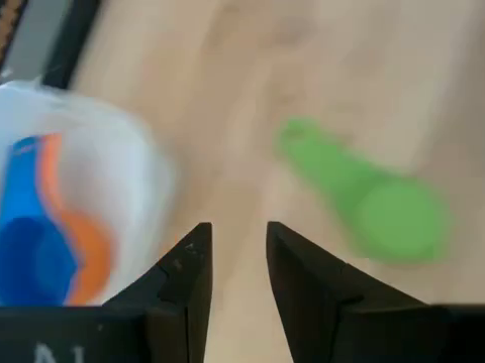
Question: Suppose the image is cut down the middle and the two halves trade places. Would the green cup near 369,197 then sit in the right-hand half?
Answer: no

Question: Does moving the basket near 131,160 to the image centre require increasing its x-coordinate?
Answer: yes

